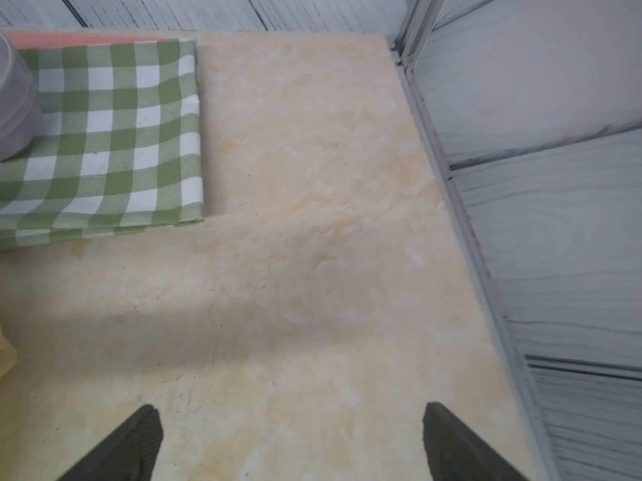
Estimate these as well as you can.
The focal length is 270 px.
### Which sits in front relative to the camera, the surface at (x=214, y=272) or the surface at (x=435, y=95)?
The closer one is the surface at (x=214, y=272).

### is the camera less than 10 cm away from the surface at (x=141, y=315)
(Y/N)
N

### From this vantage point, how far off is the surface at (x=230, y=197)?
Around 25.4 cm.

